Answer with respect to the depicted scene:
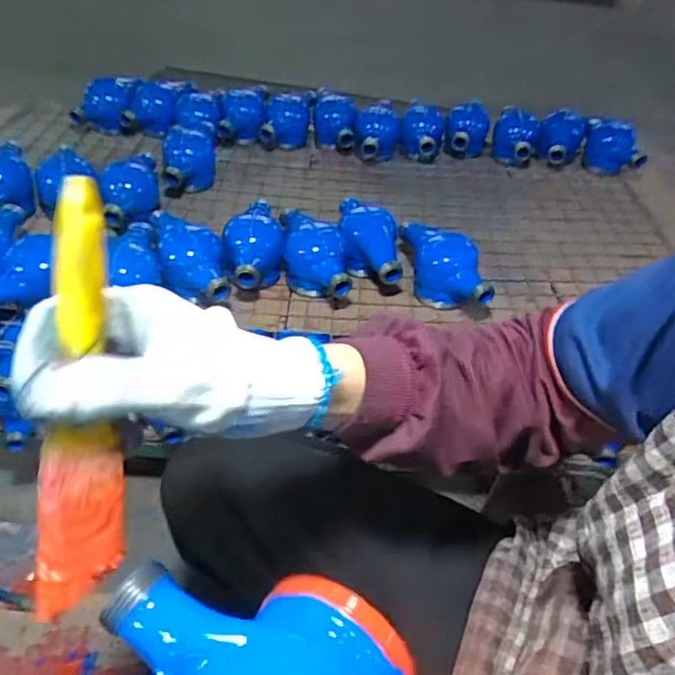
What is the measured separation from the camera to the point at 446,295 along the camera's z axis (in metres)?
0.773

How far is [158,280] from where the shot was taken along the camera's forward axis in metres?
0.736

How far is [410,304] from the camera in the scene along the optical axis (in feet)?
2.687

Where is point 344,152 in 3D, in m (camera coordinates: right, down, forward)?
(0.015, -0.371, 1.148)

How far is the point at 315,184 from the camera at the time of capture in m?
1.058

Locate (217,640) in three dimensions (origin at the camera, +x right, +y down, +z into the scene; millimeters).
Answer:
(-48, 122, 230)

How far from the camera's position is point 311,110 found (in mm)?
1154

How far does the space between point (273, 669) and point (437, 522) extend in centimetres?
25.1

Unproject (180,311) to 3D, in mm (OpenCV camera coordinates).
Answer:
(-76, -13, 279)

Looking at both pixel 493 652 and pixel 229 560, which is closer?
pixel 493 652

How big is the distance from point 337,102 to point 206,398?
1038mm

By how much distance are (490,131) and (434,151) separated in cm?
20.1

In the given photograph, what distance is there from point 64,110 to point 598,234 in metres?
1.035

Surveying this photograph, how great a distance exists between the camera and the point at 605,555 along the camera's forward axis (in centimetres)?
30.3

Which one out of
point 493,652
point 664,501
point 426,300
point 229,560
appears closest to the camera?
point 664,501

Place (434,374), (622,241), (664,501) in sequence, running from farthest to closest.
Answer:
1. (622,241)
2. (434,374)
3. (664,501)

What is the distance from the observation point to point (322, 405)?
299 millimetres

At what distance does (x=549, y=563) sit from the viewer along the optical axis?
0.441 meters

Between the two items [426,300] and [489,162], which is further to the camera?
[489,162]

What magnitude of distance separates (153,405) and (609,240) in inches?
37.11

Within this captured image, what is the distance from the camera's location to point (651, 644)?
10.03 inches

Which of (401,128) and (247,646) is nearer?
(247,646)

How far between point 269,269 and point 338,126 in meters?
0.492
